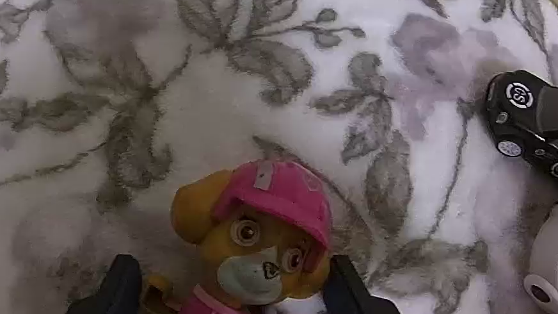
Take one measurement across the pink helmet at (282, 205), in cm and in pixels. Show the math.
Real size ≈ 2.9 cm
Endpoints: (231, 177), (330, 232)
Size in pixels = √((330 − 231)² + (232 − 177)²) = 113 px
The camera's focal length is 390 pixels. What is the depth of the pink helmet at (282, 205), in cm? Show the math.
Distance = focal length × real size ÷ size in pixels = 390 × 2.9 ÷ 113 = 10.0 cm
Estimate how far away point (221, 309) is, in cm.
9.5
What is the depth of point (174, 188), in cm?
13.3
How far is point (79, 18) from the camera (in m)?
0.157
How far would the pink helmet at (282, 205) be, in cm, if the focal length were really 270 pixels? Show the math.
Distance = focal length × real size ÷ size in pixels = 270 × 2.9 ÷ 113 = 6.9 cm
